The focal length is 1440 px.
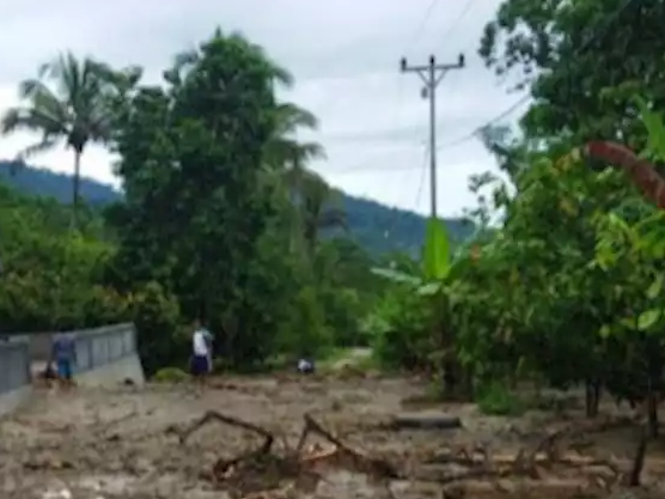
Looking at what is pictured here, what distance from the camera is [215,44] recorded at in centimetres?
3879

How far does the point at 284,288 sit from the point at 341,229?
2107 centimetres

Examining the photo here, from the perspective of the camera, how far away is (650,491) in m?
10.7

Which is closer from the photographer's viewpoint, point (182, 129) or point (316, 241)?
point (182, 129)

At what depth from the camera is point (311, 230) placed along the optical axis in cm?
5338

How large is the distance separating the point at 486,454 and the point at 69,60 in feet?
123

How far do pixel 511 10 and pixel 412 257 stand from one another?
5603 mm

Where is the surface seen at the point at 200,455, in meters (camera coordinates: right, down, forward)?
(-1.29, 2.01, 14.06)

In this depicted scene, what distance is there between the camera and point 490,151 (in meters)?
31.4

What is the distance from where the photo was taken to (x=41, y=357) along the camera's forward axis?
3464cm

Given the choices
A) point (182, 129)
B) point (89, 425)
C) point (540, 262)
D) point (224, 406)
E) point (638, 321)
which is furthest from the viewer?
point (182, 129)

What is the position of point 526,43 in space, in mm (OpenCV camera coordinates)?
(2939, -3123, 22110)

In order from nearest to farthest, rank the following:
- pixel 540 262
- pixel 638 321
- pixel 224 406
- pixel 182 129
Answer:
pixel 638 321
pixel 540 262
pixel 224 406
pixel 182 129

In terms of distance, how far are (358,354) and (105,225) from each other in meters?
11.3

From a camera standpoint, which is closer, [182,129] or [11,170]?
[182,129]

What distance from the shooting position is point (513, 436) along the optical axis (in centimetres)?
1601

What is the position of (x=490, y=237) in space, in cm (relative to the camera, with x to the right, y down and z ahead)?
(207, -16, 1906)

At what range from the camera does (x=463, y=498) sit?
10.3 m

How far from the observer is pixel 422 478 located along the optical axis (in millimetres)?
11818

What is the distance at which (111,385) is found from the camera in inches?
1265

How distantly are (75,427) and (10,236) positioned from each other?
24.4 m

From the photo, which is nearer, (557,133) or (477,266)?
(477,266)

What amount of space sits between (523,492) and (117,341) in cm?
2637
